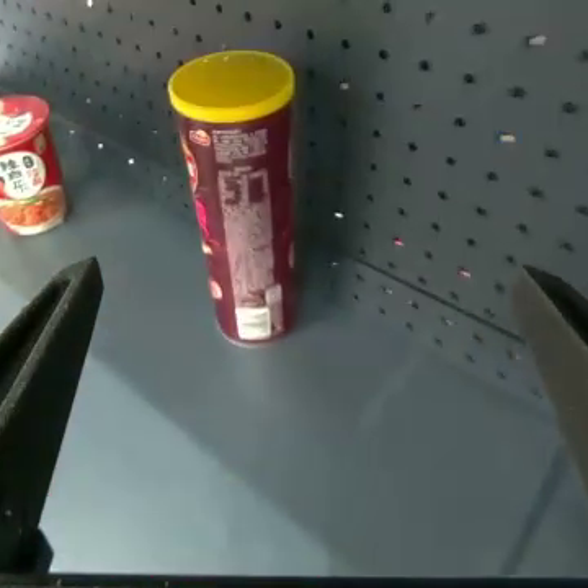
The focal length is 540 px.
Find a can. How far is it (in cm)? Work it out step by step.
Location: (239, 195)
Edge pixels: (193, 196), (294, 196)
Apparent size = 294 − 193 = 101 px
Actual size ≈ 6.5 cm
Distance = focal length × actual size / apparent size = 540 × 6.5 / 101 = 34.8 cm
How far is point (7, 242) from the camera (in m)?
0.57
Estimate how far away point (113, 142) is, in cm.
59.0
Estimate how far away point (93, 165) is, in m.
0.63
